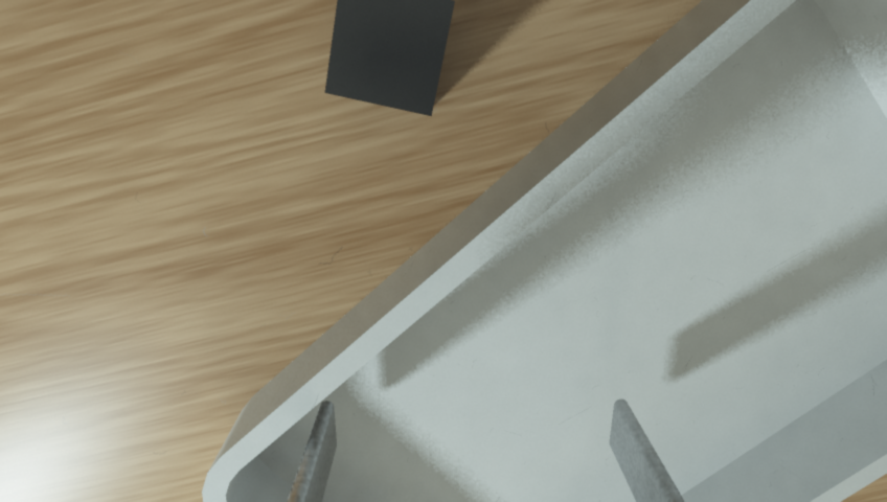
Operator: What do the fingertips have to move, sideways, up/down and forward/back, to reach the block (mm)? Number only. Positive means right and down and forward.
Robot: (-19, -93, -9)
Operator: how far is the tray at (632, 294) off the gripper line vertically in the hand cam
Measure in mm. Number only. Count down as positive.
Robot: -33
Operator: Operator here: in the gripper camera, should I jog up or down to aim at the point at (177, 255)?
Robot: up
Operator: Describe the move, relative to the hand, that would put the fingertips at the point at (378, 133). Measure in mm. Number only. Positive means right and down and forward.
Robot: (-24, -75, +13)
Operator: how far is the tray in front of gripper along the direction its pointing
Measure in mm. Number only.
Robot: 11
